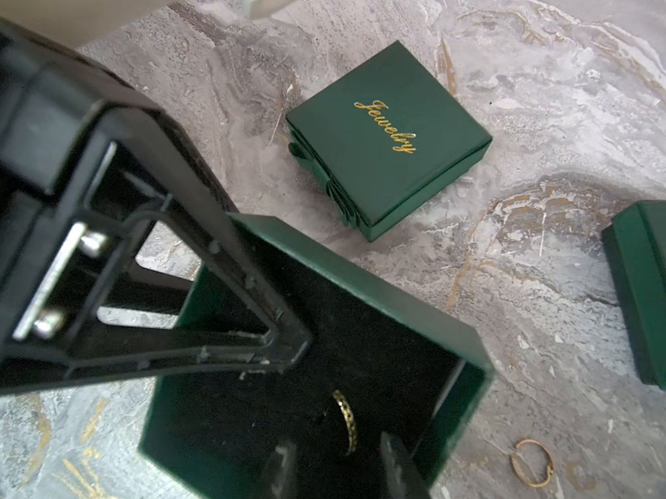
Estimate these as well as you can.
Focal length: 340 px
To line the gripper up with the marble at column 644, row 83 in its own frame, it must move 0.090 meters up.
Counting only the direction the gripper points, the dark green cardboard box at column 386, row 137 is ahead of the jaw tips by 0.138 meters.
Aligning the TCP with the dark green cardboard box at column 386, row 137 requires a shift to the right.
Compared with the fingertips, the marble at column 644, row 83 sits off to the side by 0.207 meters to the right.
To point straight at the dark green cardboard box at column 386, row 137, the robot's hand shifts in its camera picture up.
